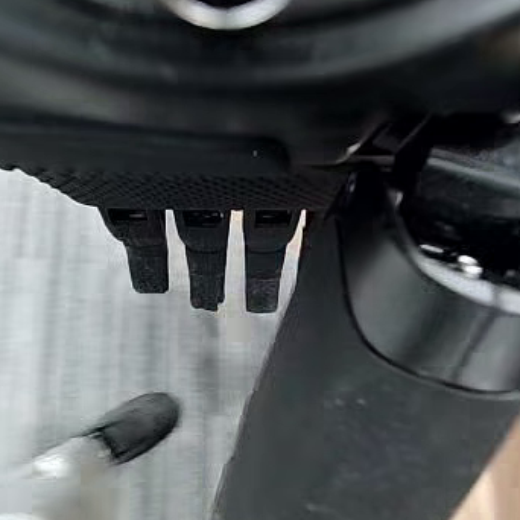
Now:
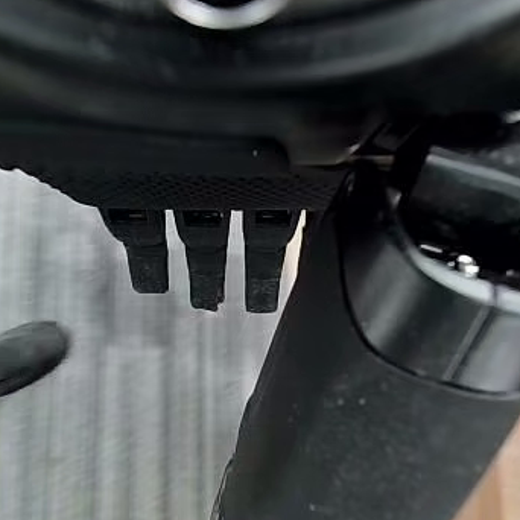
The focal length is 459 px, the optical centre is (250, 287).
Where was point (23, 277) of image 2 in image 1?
[139, 351]
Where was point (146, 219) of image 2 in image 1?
on the gripper
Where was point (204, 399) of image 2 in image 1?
hidden
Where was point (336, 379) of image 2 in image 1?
on the gripper
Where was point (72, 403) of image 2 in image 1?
[184, 470]
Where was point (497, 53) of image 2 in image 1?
on the gripper
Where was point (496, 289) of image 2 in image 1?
on the gripper
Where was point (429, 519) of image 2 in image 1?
on the gripper
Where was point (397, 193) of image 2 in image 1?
on the gripper
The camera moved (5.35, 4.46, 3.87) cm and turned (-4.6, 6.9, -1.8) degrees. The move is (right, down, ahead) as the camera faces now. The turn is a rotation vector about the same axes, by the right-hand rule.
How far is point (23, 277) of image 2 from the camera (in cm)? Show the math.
In image 1: (139, 351)
Lens distortion: small
With the camera's turn undone = (139, 351) rotated by (4.6, -6.9, 1.8) degrees = (78, 311)
Shift in x = 78 - 23 = 55 px
Pixels from centre = 78 - 250 = -172 px
Depth = (focal length · move right - pixels from centre · move ahead) / shift = (459 · 5.35 - (-172) · 3.87) / 55 = (2455.65 - (-665.64)) / 55 = 3121.29 / 55 = 56.8 cm
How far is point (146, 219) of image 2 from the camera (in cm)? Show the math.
In image 1: it moves with the camera, so can't triangulate
Estimated depth ≈ 13.4 cm
